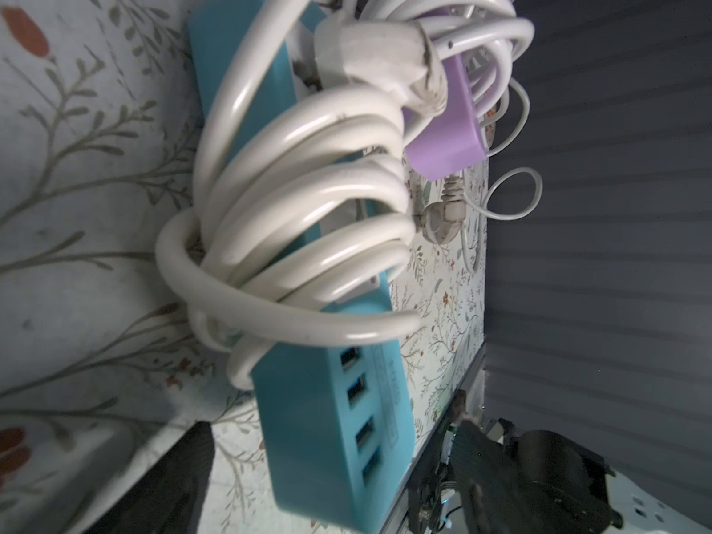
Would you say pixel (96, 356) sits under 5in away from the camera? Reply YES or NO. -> YES
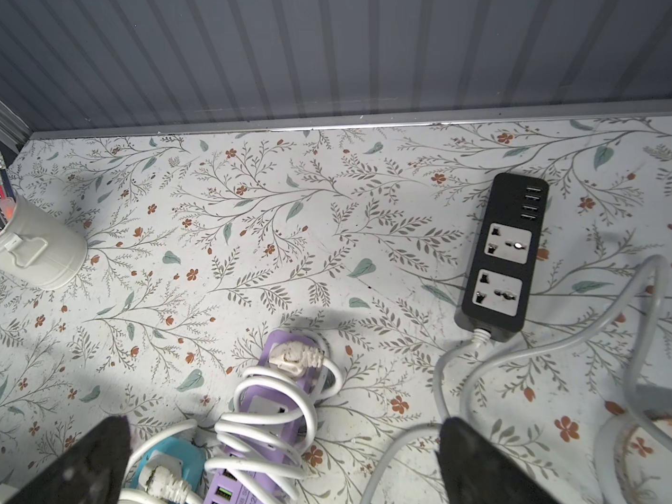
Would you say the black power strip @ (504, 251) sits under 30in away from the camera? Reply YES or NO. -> YES
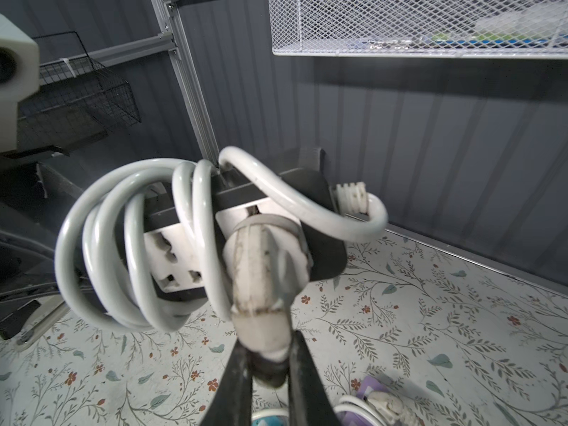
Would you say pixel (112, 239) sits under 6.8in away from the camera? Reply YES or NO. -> YES
